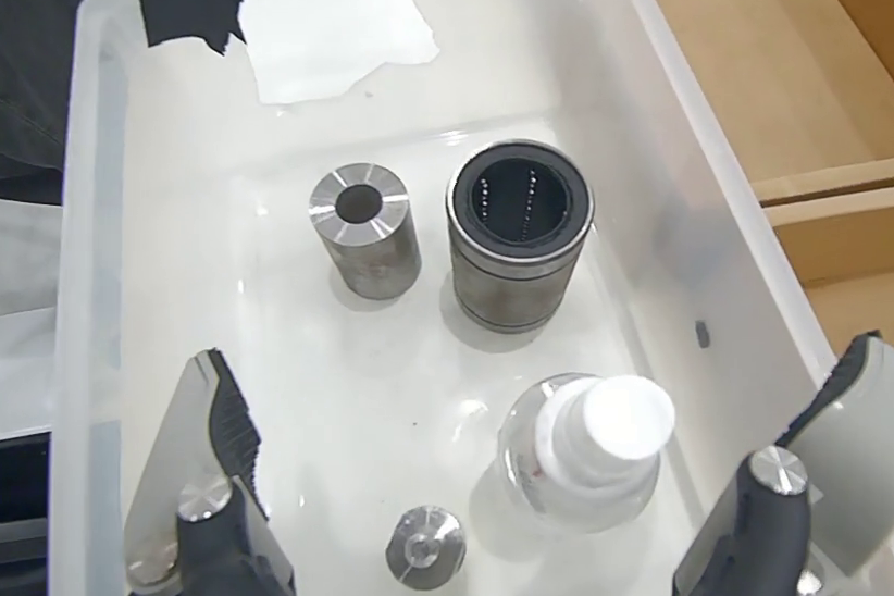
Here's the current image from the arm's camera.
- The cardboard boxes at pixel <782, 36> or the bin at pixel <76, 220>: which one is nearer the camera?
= bin
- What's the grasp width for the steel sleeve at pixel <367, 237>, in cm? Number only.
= 3.5
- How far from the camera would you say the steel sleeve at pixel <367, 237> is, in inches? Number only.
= 7.7
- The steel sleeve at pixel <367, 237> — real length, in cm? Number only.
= 5.9
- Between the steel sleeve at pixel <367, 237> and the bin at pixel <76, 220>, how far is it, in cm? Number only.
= 8.6
